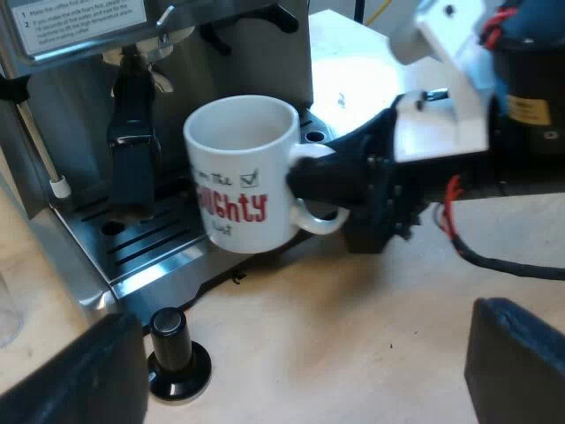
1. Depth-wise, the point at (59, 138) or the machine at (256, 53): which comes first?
point at (59, 138)
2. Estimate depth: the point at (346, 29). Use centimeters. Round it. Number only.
87
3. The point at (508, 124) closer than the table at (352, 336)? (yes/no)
Yes
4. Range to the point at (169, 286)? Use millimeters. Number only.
421
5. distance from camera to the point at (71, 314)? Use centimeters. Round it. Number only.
45
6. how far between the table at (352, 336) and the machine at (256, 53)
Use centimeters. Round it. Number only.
28
